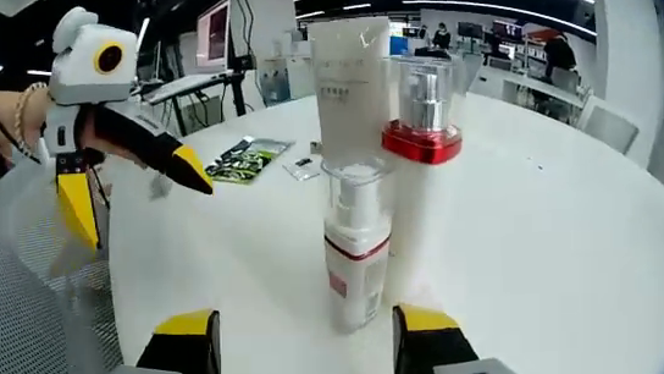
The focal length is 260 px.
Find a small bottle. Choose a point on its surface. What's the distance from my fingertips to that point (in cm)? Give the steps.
Where the fingertips would meet: at (328, 303), depth ≈ 12.8 cm
Small bottle: at (357, 225), depth ≈ 11.4 cm
Ahead = object depth − fingertip depth = 11.4 − 12.8 = -1.4 cm
Right of the fingertips ≈ 1.1 cm
Down from the fingertips ≈ -4.3 cm
Distance = √(ahead² + right² + down²) = √((-1.4)² + 1.1² + (-4.3)²) = 4.7 cm
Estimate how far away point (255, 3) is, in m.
3.325
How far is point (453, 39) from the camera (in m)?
3.899
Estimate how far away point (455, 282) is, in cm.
18.4
